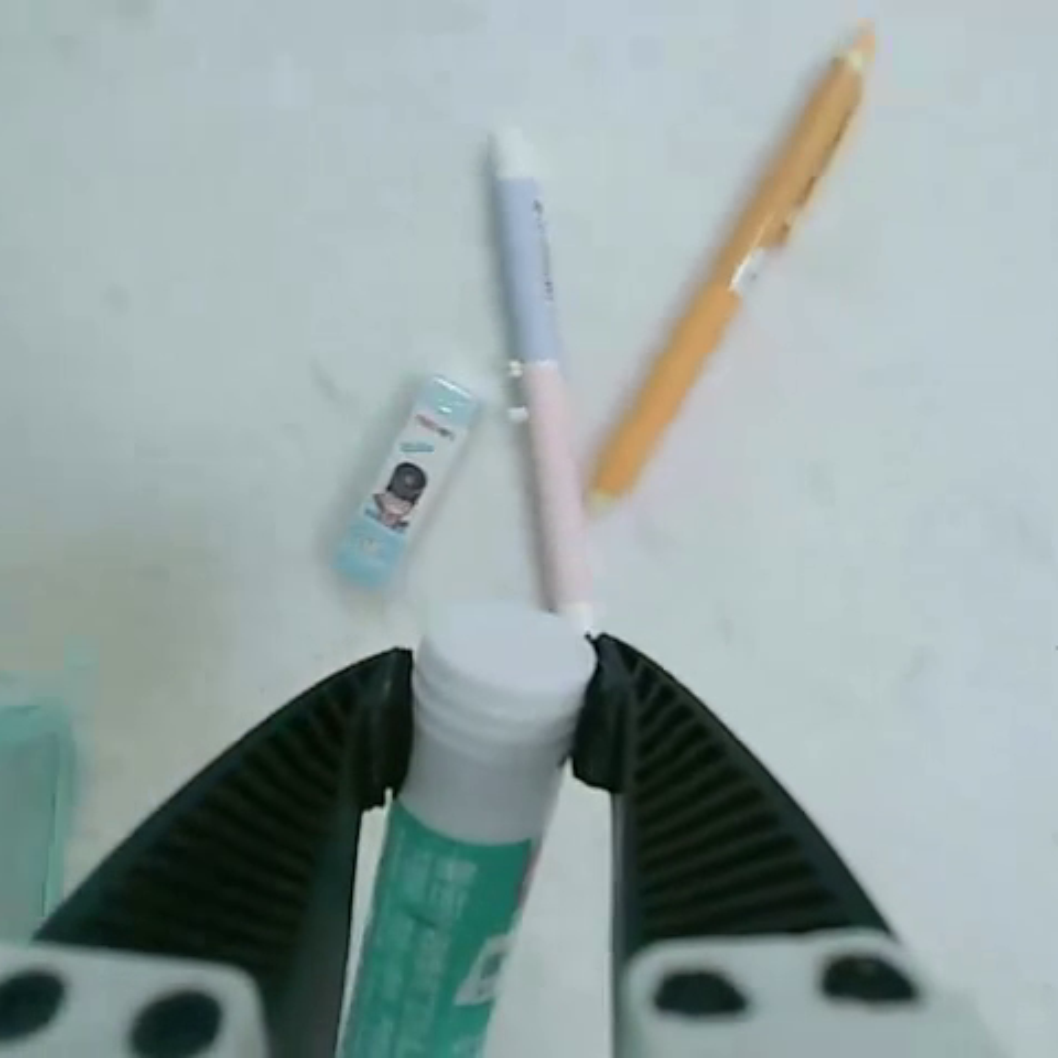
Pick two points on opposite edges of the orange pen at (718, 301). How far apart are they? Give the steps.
Real size ≈ 13.6 cm
Opposite edges: (594, 508), (874, 41)
Apparent size = sqrt((874 - 594)^2 + (508 - 41)^2) = 545 px
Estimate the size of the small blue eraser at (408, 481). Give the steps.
Real size ≈ 6.1 cm
Opposite edges: (355, 583), (459, 387)
Apparent size = sqrt((459 - 355)^2 + (583 - 387)^2) = 222 px
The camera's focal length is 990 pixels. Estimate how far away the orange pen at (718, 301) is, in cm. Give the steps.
Depth = focal length * real size / apparent size = 990 * 13.6 / 545 = 24.7 cm
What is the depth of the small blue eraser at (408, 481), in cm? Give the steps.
Depth = focal length * real size / apparent size = 990 * 6.1 / 222 = 27.2 cm
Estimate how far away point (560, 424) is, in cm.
26.0
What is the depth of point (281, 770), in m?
0.103
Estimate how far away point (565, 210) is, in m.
0.261
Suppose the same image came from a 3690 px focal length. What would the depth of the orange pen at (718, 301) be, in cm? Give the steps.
Depth = focal length * real size / apparent size = 3690 * 13.6 / 545 = 92.1 cm
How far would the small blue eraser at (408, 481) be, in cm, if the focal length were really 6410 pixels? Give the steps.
Depth = focal length * real size / apparent size = 6410 * 6.1 / 222 = 176.1 cm
